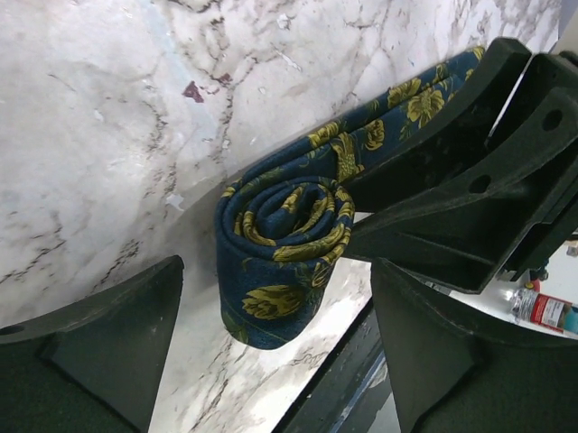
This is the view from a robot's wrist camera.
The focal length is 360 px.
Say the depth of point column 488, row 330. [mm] Approximately 73 millimeters.
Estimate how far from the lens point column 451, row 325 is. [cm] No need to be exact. Approximately 8 centimeters.
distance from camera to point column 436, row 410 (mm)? Approximately 82 millimeters.
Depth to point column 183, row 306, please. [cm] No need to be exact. Approximately 17 centimeters.
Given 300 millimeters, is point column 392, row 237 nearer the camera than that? Yes.
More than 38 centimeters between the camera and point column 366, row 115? No.
